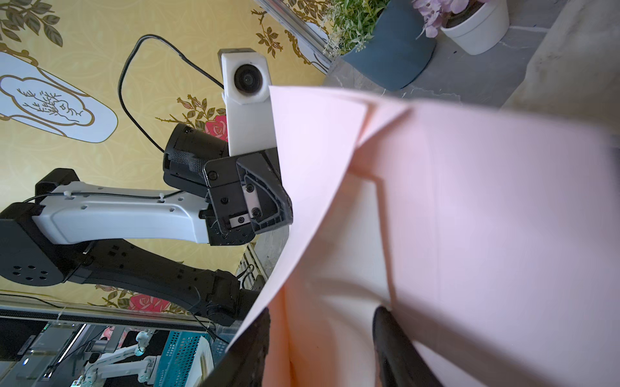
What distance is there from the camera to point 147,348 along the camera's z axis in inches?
41.15

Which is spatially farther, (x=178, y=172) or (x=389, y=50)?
(x=389, y=50)

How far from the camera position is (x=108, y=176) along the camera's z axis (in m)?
0.589

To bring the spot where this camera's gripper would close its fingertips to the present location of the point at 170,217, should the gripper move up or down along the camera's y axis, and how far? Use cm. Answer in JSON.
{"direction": "up", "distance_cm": 2.5}

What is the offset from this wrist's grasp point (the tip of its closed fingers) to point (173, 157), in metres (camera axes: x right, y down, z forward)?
(-0.153, -0.088, 0.136)

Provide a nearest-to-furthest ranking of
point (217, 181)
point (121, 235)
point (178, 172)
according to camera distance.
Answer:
point (217, 181)
point (178, 172)
point (121, 235)

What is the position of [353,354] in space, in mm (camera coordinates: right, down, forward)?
(17, 70, 102)

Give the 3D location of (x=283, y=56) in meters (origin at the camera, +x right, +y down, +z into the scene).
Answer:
(-0.114, -0.440, 0.743)

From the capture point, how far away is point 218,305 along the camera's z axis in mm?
430

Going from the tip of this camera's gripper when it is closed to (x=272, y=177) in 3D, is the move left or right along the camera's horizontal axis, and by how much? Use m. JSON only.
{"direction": "left", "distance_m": 0.036}

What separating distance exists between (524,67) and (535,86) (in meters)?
0.032

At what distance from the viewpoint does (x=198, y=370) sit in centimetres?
69.9

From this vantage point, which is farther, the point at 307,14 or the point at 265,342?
the point at 307,14

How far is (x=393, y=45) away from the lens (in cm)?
33.1

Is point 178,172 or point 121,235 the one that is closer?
point 178,172

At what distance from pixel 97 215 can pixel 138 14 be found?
1.879 ft

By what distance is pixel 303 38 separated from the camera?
0.743 meters

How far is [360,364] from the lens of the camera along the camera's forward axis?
0.100 m

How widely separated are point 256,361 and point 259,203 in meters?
0.128

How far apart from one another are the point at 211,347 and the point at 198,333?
115mm

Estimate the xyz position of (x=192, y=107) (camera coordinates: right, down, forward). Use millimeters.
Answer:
(-372, -244, 652)

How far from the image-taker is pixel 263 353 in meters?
0.084

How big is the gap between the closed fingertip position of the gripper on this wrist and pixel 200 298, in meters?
0.401

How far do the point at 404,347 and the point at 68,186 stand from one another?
0.368 meters

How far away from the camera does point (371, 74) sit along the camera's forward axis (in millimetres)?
388

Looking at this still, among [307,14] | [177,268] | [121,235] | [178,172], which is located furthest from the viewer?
[307,14]
